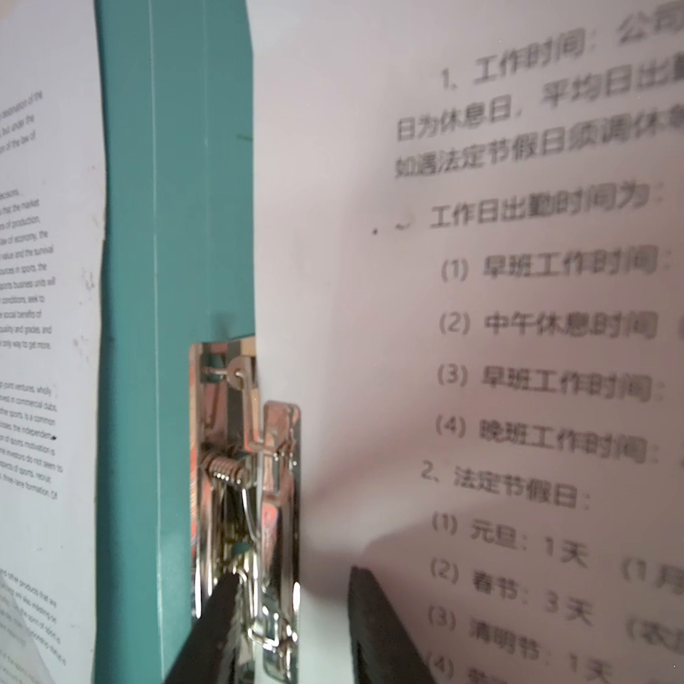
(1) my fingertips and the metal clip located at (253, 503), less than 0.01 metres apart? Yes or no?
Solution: No
